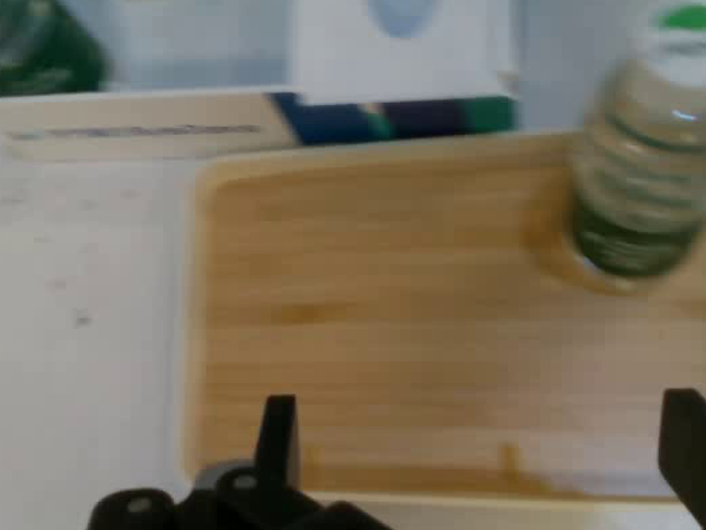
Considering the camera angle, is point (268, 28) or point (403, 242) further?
point (268, 28)

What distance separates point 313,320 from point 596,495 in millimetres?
169

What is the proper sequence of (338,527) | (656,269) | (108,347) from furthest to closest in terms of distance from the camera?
1. (108,347)
2. (656,269)
3. (338,527)

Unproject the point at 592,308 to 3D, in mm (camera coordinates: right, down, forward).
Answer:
(121, 22, 420)

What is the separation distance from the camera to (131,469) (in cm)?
45.5

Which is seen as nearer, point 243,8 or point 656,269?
point 656,269

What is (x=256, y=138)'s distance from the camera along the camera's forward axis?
18.02 inches

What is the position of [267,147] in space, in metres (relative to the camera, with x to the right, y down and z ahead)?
(-0.049, -0.068, 0.469)

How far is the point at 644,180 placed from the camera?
31.6cm

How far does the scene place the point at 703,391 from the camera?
40.0 cm

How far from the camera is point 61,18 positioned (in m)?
0.421

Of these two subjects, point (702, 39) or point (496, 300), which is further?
point (496, 300)

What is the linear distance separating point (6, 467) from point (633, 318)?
1.175 ft

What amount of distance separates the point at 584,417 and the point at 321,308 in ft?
0.484

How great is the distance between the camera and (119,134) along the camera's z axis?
467 mm

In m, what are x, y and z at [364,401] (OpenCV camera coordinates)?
(0.006, 0.073, 0.433)

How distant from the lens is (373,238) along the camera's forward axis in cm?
45.4

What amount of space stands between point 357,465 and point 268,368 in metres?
0.072

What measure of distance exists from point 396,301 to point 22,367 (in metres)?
0.230

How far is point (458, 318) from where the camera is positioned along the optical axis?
17.04 inches

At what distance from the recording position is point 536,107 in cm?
45.8

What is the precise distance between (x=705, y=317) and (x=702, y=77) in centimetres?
17.1

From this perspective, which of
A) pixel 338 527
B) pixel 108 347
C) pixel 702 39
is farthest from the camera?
pixel 108 347
